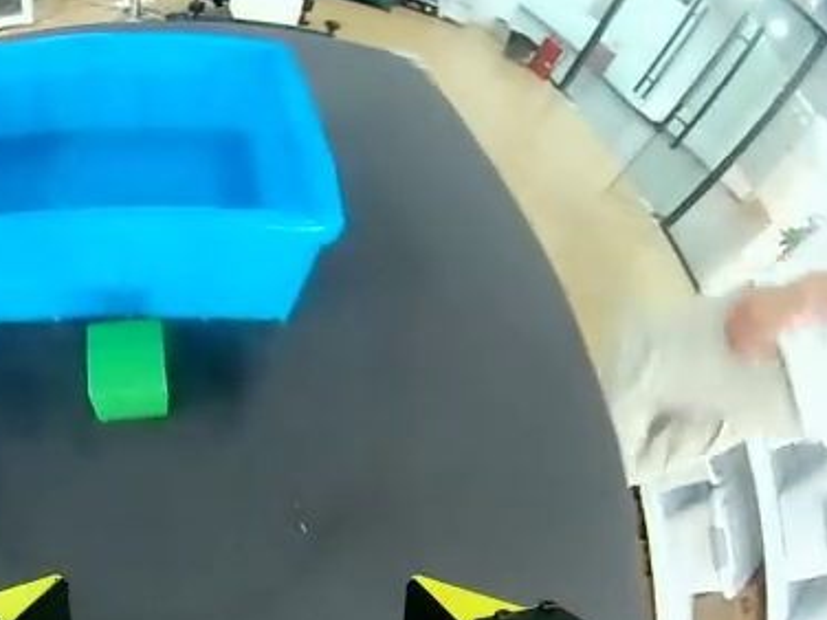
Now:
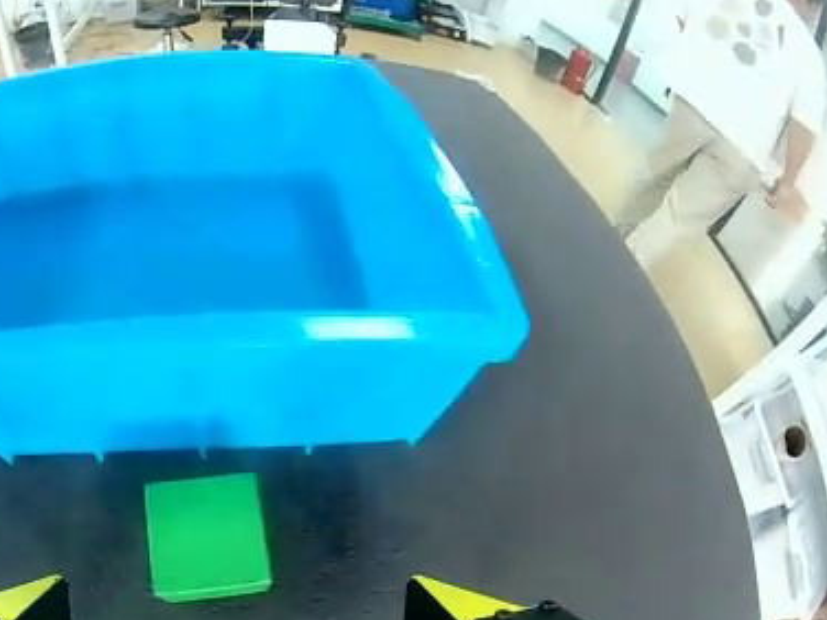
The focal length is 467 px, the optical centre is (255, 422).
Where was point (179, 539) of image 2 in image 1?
[108, 366]
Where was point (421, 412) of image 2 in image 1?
[282, 289]
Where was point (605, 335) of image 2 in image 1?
[471, 264]
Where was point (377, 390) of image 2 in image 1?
[247, 267]
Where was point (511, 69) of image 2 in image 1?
[478, 48]
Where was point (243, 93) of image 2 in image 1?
[185, 65]
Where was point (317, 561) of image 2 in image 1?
[206, 393]
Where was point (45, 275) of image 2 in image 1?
[21, 197]
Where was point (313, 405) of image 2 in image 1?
[205, 277]
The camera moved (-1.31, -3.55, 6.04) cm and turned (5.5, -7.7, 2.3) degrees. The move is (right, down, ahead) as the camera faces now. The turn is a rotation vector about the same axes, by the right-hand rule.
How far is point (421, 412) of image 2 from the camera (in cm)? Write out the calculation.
Same point in image 1: (282, 289)
Lens distortion: small
With the camera's turn undone = (282, 289) rotated by (-5.5, 7.7, -2.3) degrees = (340, 332)
Shift in x = 340 - 421 = -81 px
Pixels from centre = 340 - 255 = 85 px
Depth = (focal length · move right - pixels from centre · move ahead) / shift = (467 · (-1.31) - 85 · 6.04) / (-81) = (-611.77 - 513.4) / (-81) = -1125.17 / (-81) = 13.9 cm
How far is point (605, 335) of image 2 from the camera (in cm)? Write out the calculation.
Same point in image 1: (471, 264)
Lens distortion: too large to triangulate
Estimated depth ≈ 18.3 cm
